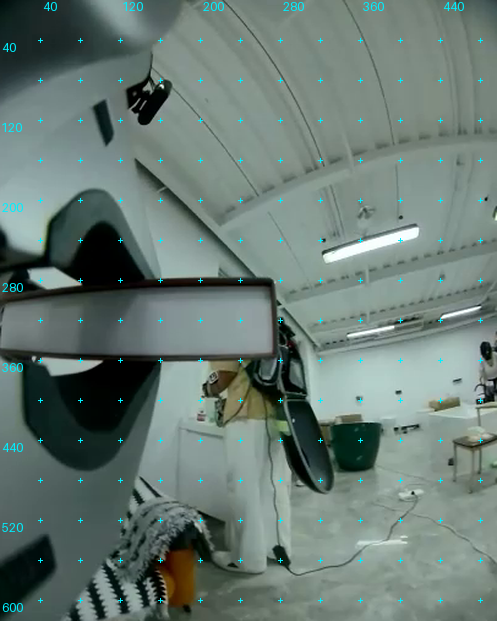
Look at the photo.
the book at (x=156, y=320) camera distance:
8 centimeters
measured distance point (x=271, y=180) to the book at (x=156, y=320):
182 centimeters
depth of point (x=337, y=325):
346 centimeters
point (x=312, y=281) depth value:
257 centimeters
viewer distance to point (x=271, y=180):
147 centimeters
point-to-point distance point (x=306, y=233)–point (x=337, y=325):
222 centimeters
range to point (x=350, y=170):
119 centimeters
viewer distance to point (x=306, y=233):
192 centimeters
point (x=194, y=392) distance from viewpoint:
118 centimeters
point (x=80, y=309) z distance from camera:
8 centimeters
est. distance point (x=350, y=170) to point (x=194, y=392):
206 centimeters
